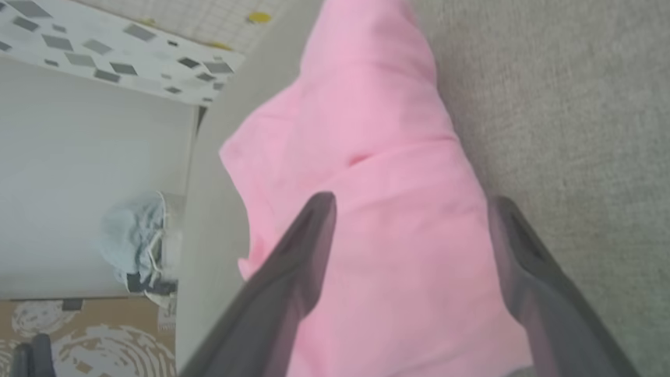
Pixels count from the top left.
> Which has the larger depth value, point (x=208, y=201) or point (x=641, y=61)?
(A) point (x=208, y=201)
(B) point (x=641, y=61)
A
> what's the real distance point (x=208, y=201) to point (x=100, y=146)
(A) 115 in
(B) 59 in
B
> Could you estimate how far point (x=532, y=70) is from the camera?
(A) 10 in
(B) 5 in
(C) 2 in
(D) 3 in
B
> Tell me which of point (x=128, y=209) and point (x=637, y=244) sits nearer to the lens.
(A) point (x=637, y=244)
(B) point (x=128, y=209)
A
